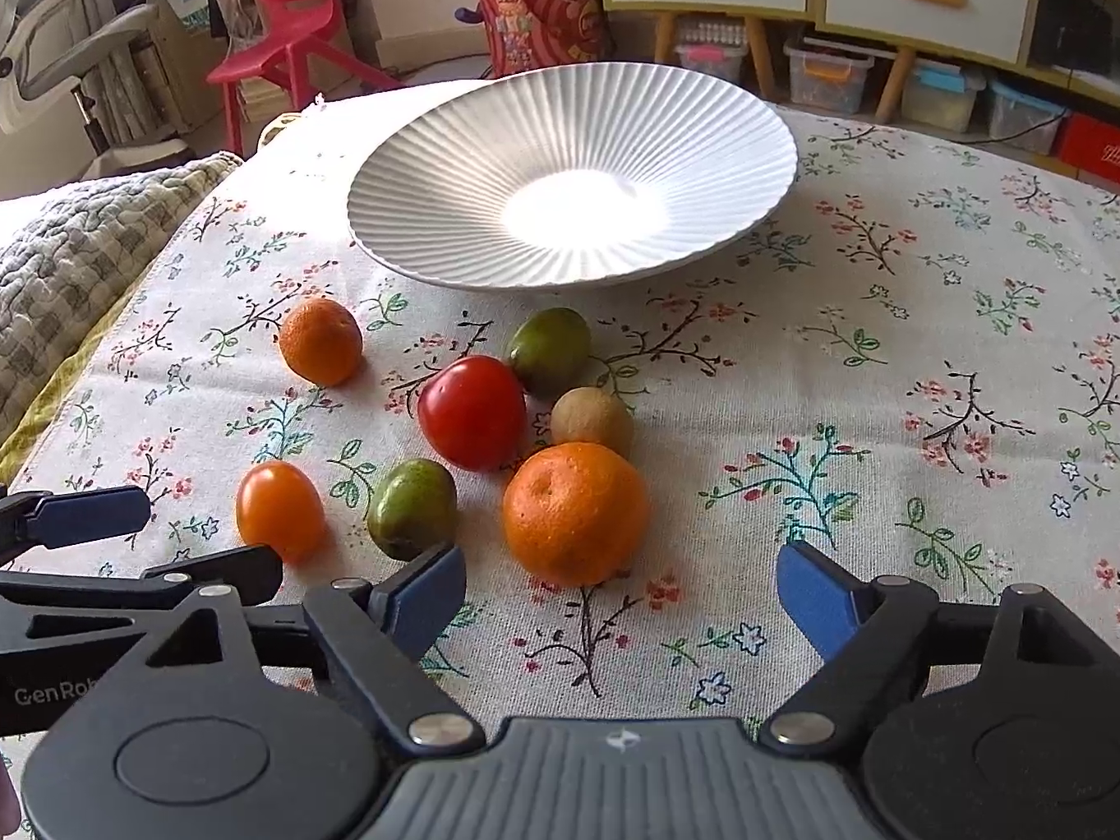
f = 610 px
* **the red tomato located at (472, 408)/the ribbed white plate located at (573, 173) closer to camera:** The red tomato
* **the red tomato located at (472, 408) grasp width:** 3.5 centimetres
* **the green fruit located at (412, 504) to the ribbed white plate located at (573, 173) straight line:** 20.7 centimetres
